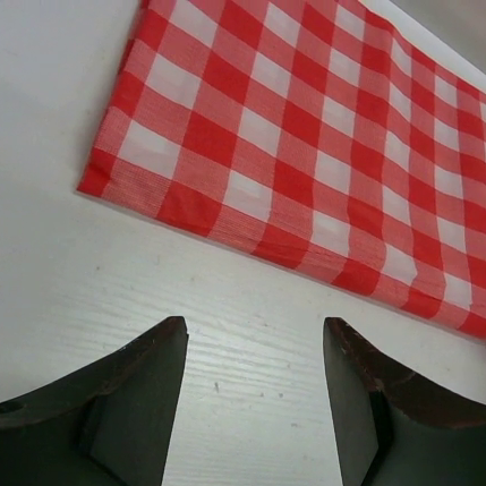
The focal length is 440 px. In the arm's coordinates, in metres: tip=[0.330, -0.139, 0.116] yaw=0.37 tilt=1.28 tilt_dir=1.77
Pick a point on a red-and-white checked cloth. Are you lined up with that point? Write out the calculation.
Red-and-white checked cloth: pixel (281, 129)
Going straight down, the gripper lands at: (161, 369)
Gap right in the image ≈ 0.067 m
Gap up in the image ≈ 0.172 m
Image right, in the arm's axes = (cos(yaw), sin(yaw)) = (cos(0.37), sin(0.37)) = (0.932, 0.362)
Image up, in the arm's axes = (-sin(yaw), cos(yaw)) = (-0.362, 0.932)
Move = gap right · image right + gap up · image up = 0.067 · (0.932, 0.362) + 0.172 · (-0.362, 0.932) = (0.000, 0.185) m
Target = tip + move = (0.330, -0.139) + (0.000, 0.185) = (0.330, 0.046) m
Distance to move = √(0.000² + 0.185²) = 0.185 m
Lined up (within 0.02 m)? 0.185 ≥ 0.02, so no
